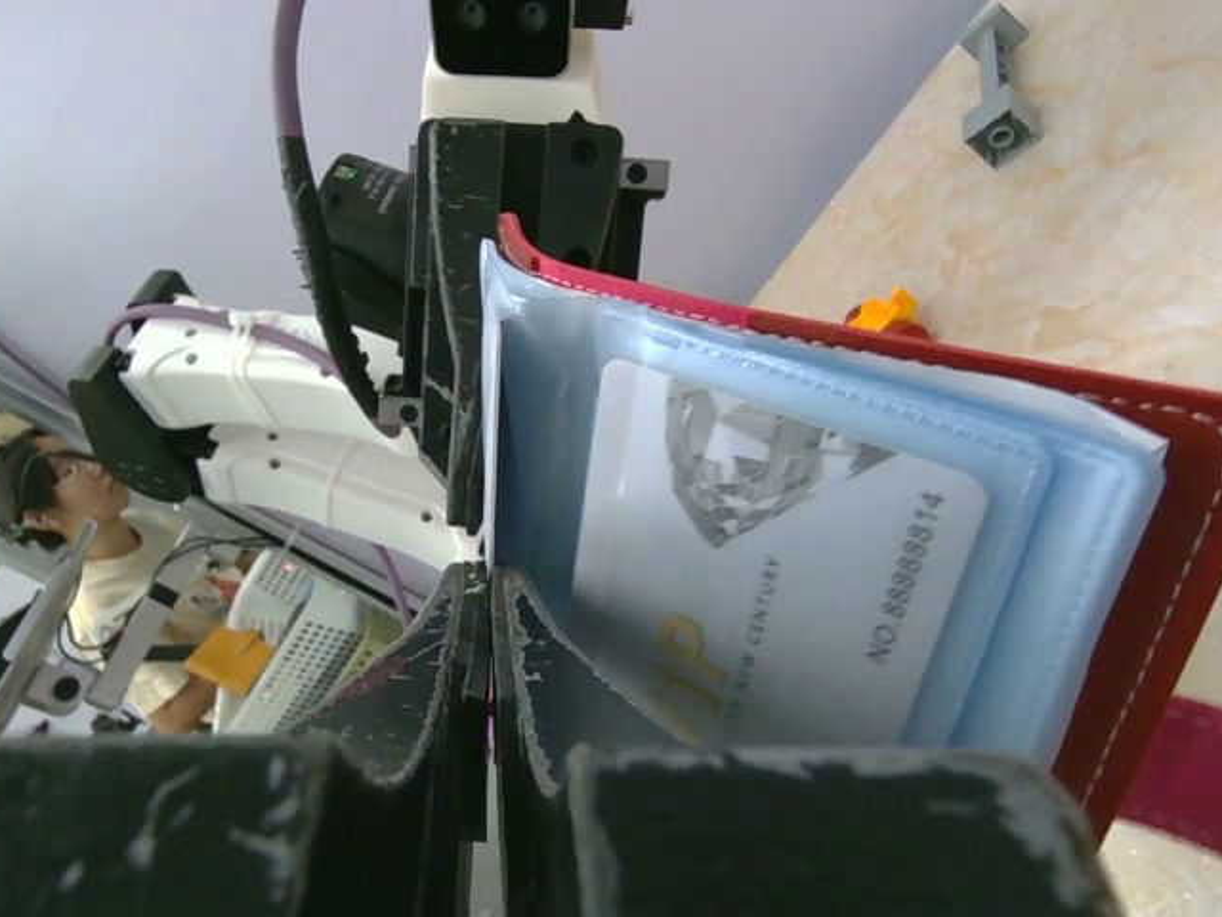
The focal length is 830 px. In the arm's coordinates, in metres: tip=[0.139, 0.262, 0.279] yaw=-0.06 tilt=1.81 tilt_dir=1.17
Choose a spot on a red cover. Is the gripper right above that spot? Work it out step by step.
Red cover: at (1190, 516)
Going straight down, the gripper lands: below the picture
Error right in the picture ≈ 0.080 m
Error up in the picture ≈ -0.033 m (as if seen from straight overhead; perspective puts the point's pixel above the landing spot)
Picture right, in the arm's axes = (cos(yaw), sin(yaw)) = (cos(-0.06), sin(-0.06)) = (0.998, -0.060)
Picture up, in the arm's axes = (-sin(yaw), cos(yaw)) = (0.060, 0.998)
Move = error right * picture right + error up * picture up = 0.080 * (0.998, -0.060) + (-0.033) * (0.060, 0.998) = (0.078, -0.038) m
Target = tip + move = (0.139, 0.262) + (0.078, -0.038) = (0.217, 0.224) m
Distance to move = sqrt(0.078^2 + (-0.038)^2) = 0.087 m
Lined up (within 0.02 m)? 0.087 >= 0.02, so no
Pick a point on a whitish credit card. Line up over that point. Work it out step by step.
Whitish credit card: at (770, 556)
Going straight down, the gripper lands: below the picture
Error right in the picture ≈ 0.039 m
Error up in the picture ≈ -0.019 m (as if seen from straight overhead; perspective puts the point's pixel above the landing spot)
Picture right, in the arm's axes = (cos(yaw), sin(yaw)) = (cos(-0.06), sin(-0.06)) = (0.998, -0.060)
Picture up, in the arm's axes = (-sin(yaw), cos(yaw)) = (0.060, 0.998)
Move = error right * picture right + error up * picture up = 0.039 * (0.998, -0.060) + (-0.019) * (0.060, 0.998) = (0.038, -0.021) m
Target = tip + move = (0.139, 0.262) + (0.038, -0.021) = (0.177, 0.241) m
Distance to move = sqrt(0.038^2 + (-0.021)^2) = 0.043 m
Lined up already (within 0.02 m)? 0.043 >= 0.02, so no
